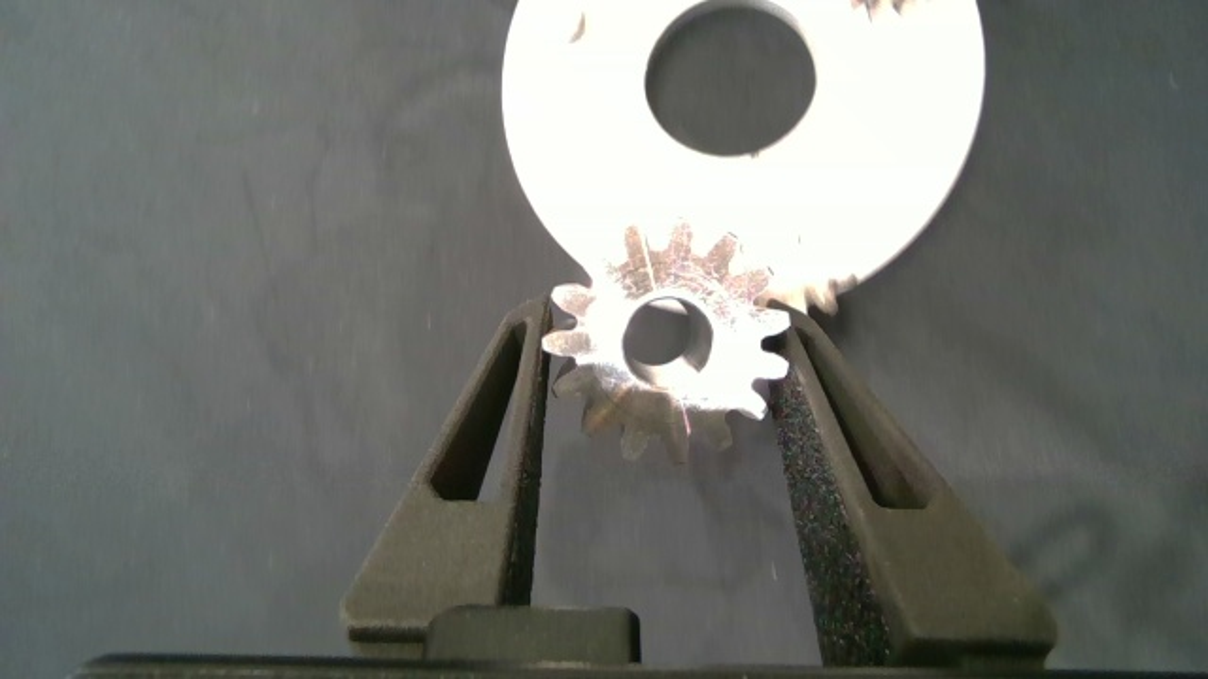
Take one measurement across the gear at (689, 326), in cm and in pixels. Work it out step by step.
Actual size ≈ 3.9 cm
Endpoints: (583, 416), (758, 269)
Apparent size = √((758 - 583)² + (416 - 269)²) = 229 px
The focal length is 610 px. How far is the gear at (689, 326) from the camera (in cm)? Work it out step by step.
Distance from the camera = focal length · actual size / apparent size = 610 · 3.9 / 229 = 10.4 cm
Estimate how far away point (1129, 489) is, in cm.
17.6
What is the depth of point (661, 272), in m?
0.103
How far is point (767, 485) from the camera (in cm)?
19.0
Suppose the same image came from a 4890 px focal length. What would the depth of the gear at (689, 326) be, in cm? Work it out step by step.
Distance from the camera = focal length · actual size / apparent size = 4890 · 3.9 / 229 = 83.3 cm
